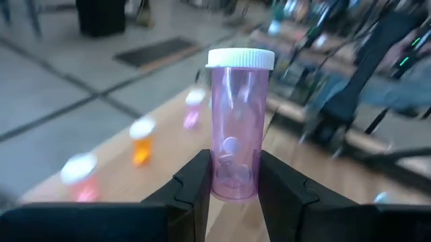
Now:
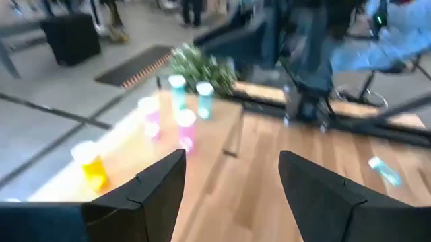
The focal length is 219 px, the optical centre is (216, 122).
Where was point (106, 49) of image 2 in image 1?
[130, 29]
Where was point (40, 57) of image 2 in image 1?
[66, 23]
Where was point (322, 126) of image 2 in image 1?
[337, 152]
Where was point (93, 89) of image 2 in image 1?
[110, 65]
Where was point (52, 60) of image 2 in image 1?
[76, 28]
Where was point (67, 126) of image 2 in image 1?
[77, 95]
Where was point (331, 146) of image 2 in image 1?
[342, 172]
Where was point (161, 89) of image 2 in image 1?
[198, 83]
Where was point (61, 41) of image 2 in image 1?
[90, 12]
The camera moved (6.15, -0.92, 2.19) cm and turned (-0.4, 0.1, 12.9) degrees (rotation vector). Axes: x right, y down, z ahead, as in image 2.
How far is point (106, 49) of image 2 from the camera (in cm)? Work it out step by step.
In image 1: (130, 29)
Lens distortion: small
Corrected for the turn = (130, 29) rotated by (0.4, -0.1, -12.9) degrees = (110, 49)
Shift in x = 110 - 106 = 4 px, too small to triangulate
Estimated depth ≈ 346.6 cm
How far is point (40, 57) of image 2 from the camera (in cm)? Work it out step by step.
In image 1: (66, 23)
Lens distortion: small
Corrected for the turn = (66, 23) rotated by (0.4, -0.1, -12.9) degrees = (46, 57)
Shift in x = 46 - 40 = 6 px, too small to triangulate
Estimated depth ≈ 309.9 cm
